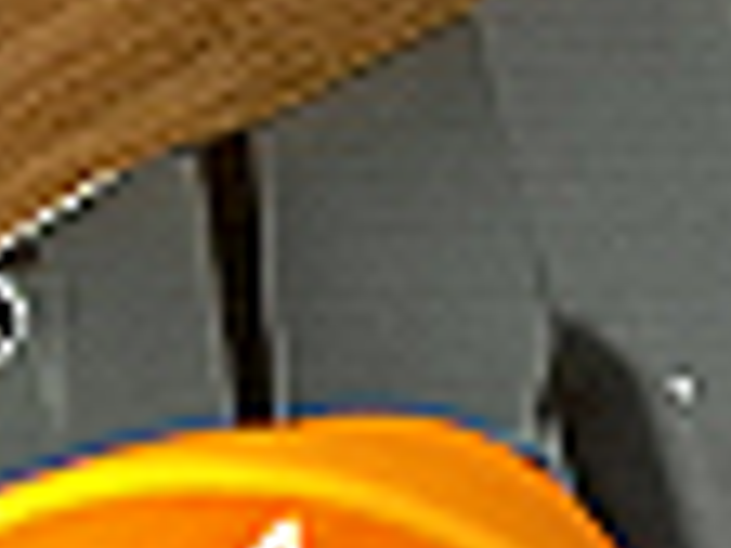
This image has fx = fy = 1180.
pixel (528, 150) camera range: 54.1 cm.
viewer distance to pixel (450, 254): 60.9 cm.
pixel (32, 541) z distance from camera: 14.4 cm.
